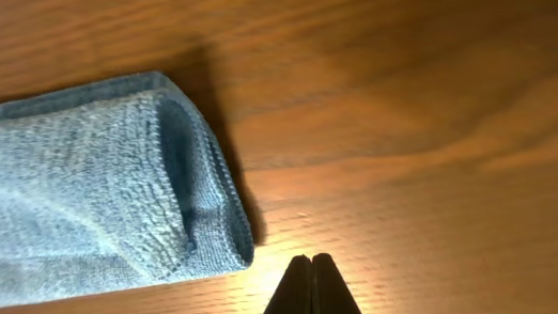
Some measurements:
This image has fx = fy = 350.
### Looking at this frame, how far are the fingertips from the blue cloth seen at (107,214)?
10.0 centimetres

